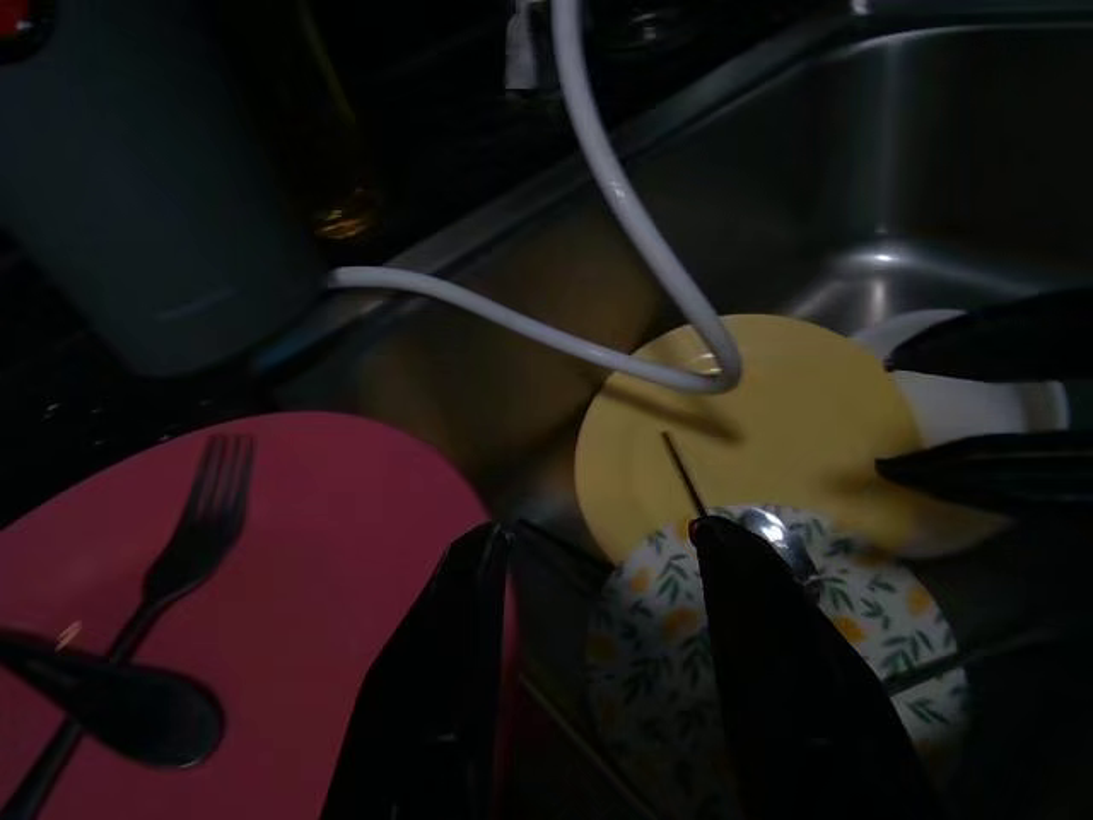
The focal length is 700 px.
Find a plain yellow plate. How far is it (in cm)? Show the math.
Location: (794, 436)
Opposite edges: (578, 441), (914, 429)
Size in the image = sqrt((914 - 578)^2 + (441 - 429)^2) = 336 px
Actual size ≈ 20.2 cm
Depth = focal length * actual size / size in the image = 700 * 20.2 / 336 = 42.1 cm
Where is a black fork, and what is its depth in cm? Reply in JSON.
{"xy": [214, 513], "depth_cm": 21.6}
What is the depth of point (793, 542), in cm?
38.4
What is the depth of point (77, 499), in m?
0.23
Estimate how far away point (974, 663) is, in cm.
34.2
